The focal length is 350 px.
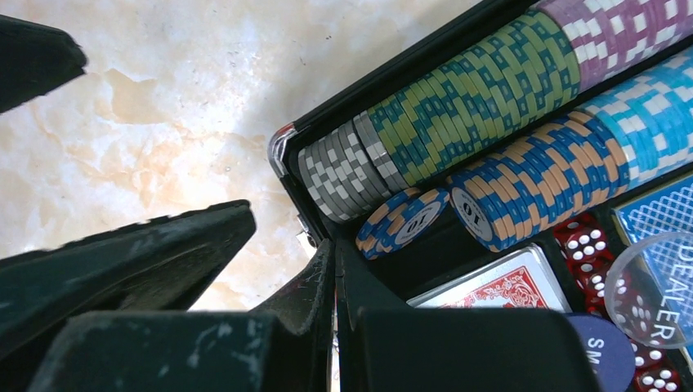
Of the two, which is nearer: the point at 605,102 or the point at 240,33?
the point at 605,102

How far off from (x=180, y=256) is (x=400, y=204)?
0.099 m

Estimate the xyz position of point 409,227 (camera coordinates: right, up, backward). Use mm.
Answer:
(28, -13, -158)

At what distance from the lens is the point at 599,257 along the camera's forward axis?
0.155 metres

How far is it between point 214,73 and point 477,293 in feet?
0.580

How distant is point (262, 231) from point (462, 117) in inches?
5.05

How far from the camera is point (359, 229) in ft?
0.531

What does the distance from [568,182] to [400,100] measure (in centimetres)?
7.1

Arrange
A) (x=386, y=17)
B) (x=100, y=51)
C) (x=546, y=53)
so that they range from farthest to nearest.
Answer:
(x=100, y=51)
(x=386, y=17)
(x=546, y=53)

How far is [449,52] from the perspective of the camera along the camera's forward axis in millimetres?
146

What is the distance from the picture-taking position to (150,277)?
0.062m

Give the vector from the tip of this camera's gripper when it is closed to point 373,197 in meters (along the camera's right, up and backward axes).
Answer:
(0.015, 0.021, 0.000)

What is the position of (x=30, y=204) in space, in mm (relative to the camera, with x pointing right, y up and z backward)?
(-206, -4, -227)

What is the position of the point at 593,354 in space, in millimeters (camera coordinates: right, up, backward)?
(111, -70, -157)

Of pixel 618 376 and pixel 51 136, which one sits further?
pixel 51 136

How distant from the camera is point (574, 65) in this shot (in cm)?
12.5

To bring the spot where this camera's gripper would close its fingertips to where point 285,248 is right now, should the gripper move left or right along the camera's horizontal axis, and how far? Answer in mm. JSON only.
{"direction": "left", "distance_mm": 32}

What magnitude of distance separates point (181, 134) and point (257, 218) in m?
0.065

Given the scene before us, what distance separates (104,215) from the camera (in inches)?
8.67

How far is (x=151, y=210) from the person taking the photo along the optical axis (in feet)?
0.703

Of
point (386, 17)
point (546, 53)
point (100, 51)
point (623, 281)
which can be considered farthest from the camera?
point (100, 51)

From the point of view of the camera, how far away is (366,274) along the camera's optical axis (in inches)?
4.10

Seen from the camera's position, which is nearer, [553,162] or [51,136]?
[553,162]

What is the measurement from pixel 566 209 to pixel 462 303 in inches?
2.40

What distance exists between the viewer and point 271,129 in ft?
0.635

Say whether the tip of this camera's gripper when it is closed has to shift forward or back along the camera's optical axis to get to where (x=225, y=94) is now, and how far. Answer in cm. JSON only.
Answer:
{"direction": "forward", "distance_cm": 4.5}

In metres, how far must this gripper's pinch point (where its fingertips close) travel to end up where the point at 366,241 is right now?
0.013
